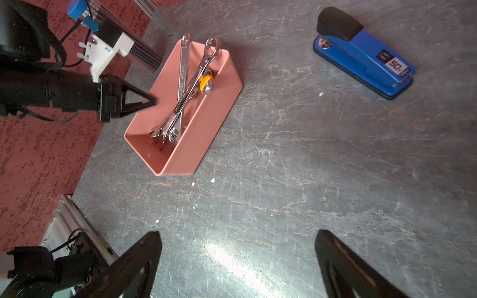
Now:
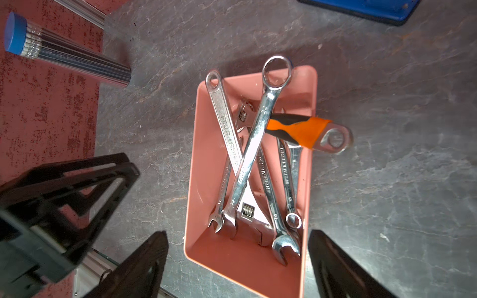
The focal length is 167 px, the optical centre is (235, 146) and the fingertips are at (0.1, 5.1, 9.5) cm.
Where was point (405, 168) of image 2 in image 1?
[361, 222]
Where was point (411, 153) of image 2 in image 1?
[369, 211]
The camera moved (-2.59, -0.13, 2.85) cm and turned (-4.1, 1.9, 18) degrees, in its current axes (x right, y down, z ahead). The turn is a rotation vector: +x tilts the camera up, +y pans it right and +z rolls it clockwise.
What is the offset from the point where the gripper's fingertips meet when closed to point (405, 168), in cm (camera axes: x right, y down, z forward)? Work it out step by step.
Same point in image 1: (361, 222)
Lens distortion: small
Corrected for the turn = (361, 222) rotated by (4.1, -1.9, -18) degrees = (365, 167)
Disparity in x = 365 - 405 = -40 px
Pixels from centre = 365 - 235 = 130 px
Depth = (focal length × move right - pixels from centre × move ahead) / disparity = (167 × (-2.59) - 130 × 2.85) / (-40) = (-432.53 - 370.5) / (-40) = -803.03 / (-40) = 20.1 cm
Right of the camera ≈ 20.5 cm
Down from the camera ≈ 2.5 cm
From the fingertips = (right, down, depth) - fingertips = (20.5, 2.5, 20.1) - (0.1, 5.1, 9.5) = (20.4, -2.6, 10.6) cm
Between the fingers? no
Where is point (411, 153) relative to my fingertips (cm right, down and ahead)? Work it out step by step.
Same point in image 1: (369, 211)
Lens distortion: small
Corrected for the turn = (369, 211) rotated by (4.1, -1.9, -18) degrees = (369, 155)
Disparity in x = 369 - 411 = -42 px
Pixels from centre = 369 - 235 = 134 px
Depth = (focal length × move right - pixels from centre × move ahead) / disparity = (167 × (-2.59) - 134 × 2.85) / (-42) = (-432.53 - 381.9) / (-42) = -814.43 / (-42) = 19.4 cm
Right of the camera = (x - centre x) × depth / focal length = (411 - 235) × 19.4 / 167 = 20.4 cm
Down from the camera = (y - centre y) × depth / focal length = (153 - 146) × 19.4 / 167 = 0.8 cm
From the fingertips = (right, down, depth) - fingertips = (20.4, 0.8, 19.4) - (0.1, 5.1, 9.5) = (20.3, -4.3, 9.9) cm
Between the fingers? no
